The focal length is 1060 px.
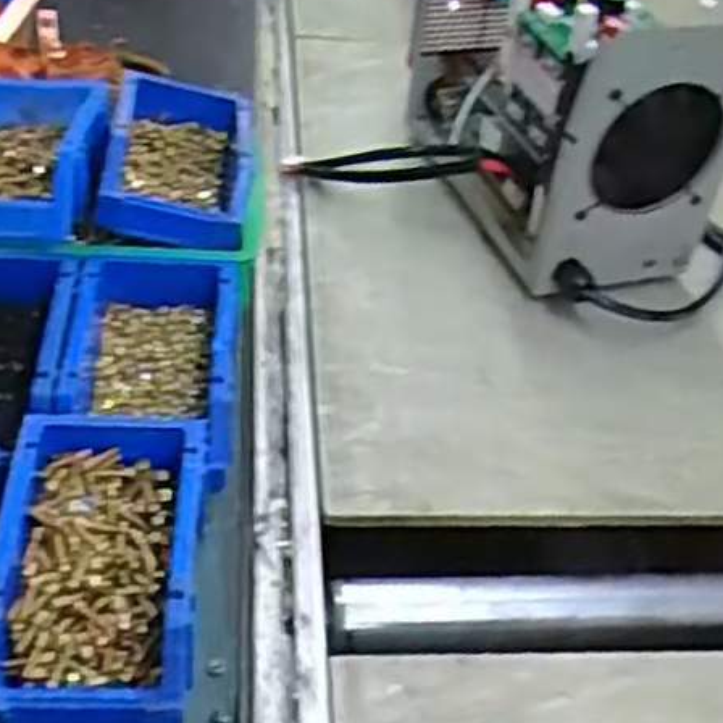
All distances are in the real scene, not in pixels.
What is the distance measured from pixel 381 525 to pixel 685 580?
200mm

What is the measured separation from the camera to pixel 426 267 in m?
0.913

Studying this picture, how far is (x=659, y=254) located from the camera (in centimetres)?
86.0

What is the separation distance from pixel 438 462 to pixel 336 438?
0.235 ft

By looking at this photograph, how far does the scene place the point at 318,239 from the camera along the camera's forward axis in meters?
0.937

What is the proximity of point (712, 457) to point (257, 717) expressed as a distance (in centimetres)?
37.9

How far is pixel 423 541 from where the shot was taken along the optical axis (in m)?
0.688

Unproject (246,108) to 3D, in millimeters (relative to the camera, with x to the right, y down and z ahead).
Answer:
(-91, -199, 820)

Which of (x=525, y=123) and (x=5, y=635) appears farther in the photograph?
(x=525, y=123)

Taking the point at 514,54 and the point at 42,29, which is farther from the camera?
the point at 42,29

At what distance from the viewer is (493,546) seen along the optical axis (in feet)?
2.271

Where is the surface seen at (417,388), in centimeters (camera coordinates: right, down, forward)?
(4.1, 1.9, 77.3)

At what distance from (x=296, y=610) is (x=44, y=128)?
0.403 metres

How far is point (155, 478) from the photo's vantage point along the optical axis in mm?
604

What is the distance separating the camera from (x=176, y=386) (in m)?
0.680

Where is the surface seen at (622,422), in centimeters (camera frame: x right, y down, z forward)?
(18.7, 4.3, 76.4)

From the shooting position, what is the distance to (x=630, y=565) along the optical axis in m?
0.698

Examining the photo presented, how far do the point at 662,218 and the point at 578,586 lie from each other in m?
0.312

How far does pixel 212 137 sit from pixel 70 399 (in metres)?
0.281

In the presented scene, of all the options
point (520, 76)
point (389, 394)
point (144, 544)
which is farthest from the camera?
point (520, 76)

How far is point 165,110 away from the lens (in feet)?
2.697

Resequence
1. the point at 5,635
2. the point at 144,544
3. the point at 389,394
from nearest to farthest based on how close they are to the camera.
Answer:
the point at 5,635 → the point at 144,544 → the point at 389,394

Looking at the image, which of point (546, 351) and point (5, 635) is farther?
point (546, 351)
